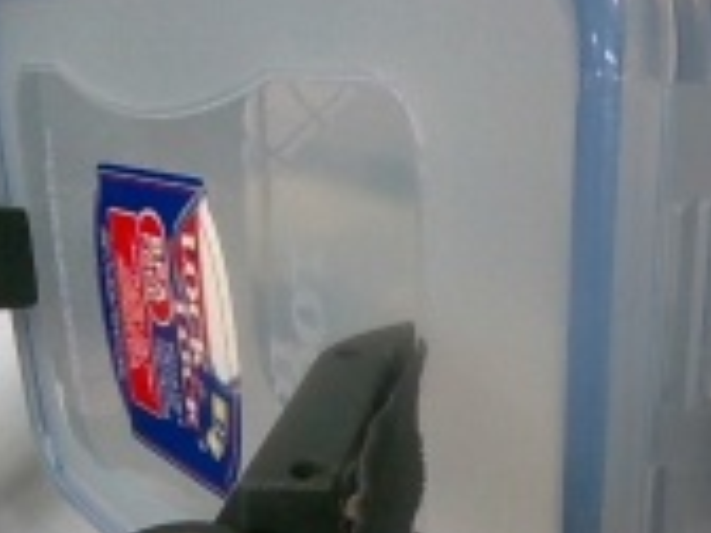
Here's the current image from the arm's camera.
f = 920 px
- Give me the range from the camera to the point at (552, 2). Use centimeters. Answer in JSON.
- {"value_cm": 8}
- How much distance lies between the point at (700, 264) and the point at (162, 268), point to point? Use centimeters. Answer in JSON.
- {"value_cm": 13}
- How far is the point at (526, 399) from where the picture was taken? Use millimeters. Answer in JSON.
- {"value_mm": 83}
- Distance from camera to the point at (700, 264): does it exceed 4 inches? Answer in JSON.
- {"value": false}
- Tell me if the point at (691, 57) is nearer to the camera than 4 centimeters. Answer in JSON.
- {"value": false}
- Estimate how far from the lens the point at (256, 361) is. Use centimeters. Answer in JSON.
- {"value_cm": 16}
